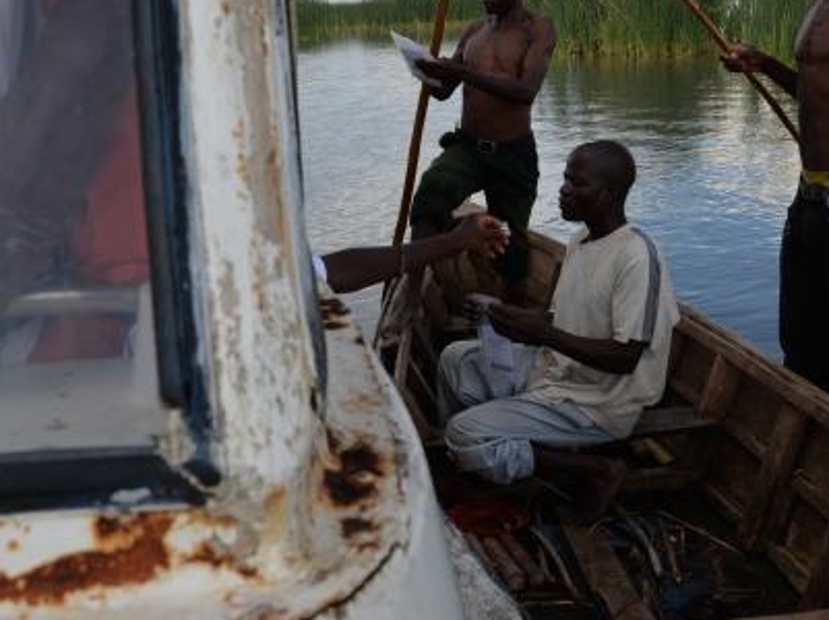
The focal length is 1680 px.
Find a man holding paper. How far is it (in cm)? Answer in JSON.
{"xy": [569, 348], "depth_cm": 474.8}
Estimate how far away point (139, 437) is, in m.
2.173
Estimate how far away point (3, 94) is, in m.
2.245
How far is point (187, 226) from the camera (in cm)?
216.5
